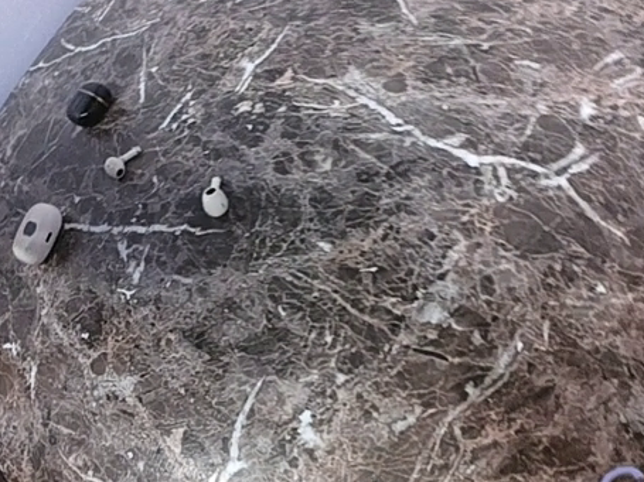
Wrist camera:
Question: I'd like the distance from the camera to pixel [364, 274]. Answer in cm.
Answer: Pixel [364, 274] sits about 23.8 cm away.

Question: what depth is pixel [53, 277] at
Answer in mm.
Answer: Somewhere near 346 mm.

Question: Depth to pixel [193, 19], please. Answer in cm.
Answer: I'd say 42.7 cm.

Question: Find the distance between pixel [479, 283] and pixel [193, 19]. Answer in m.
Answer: 0.374 m or so.

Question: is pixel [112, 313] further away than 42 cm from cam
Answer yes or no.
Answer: no

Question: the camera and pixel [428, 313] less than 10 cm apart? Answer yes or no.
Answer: no

